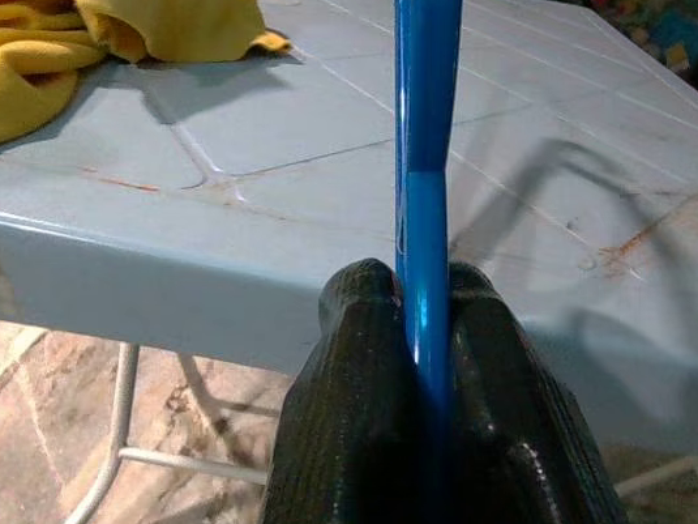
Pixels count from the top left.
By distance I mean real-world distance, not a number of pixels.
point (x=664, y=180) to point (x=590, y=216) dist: 80 mm
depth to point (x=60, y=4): 243 mm
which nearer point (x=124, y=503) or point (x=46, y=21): point (x=46, y=21)
